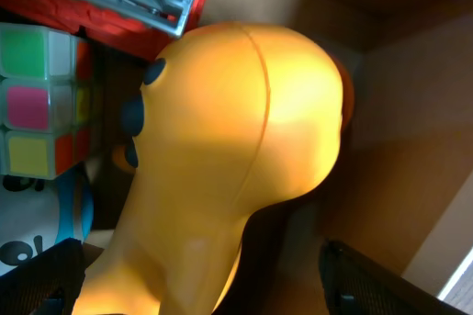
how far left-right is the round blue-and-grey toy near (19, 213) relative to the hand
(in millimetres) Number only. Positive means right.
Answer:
-72
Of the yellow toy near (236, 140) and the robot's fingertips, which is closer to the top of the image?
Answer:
The yellow toy near (236, 140).
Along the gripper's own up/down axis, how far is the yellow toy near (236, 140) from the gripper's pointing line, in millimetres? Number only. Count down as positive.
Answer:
-38
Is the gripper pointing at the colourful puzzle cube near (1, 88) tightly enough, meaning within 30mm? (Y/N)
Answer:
N.
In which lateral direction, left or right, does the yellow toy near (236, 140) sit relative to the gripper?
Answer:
right
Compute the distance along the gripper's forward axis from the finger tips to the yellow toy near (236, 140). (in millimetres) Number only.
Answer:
5
